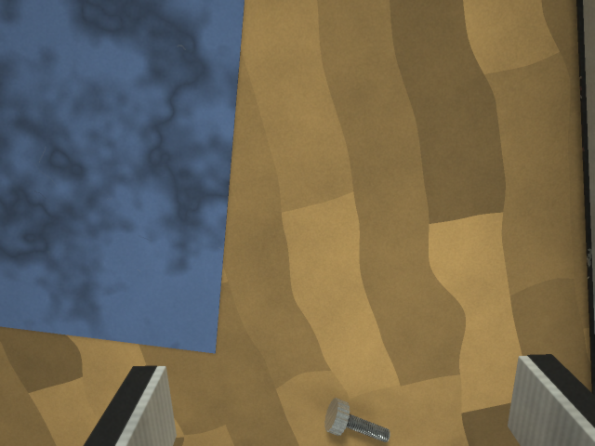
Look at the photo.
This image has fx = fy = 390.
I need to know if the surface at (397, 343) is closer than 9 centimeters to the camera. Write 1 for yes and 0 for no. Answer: 0
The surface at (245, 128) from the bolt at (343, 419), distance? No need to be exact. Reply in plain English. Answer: As the crow flies, the surface at (245, 128) to the bolt at (343, 419) is 13 centimeters.
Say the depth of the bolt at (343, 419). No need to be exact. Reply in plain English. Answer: The bolt at (343, 419) is at a depth of 17 centimeters.
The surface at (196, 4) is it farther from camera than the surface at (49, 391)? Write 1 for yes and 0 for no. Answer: 0
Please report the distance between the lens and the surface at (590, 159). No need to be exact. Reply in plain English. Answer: The depth of the surface at (590, 159) is 15 centimeters.
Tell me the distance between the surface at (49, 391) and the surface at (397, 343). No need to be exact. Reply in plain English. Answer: The distance of the surface at (49, 391) from the surface at (397, 343) is about 16 centimeters.
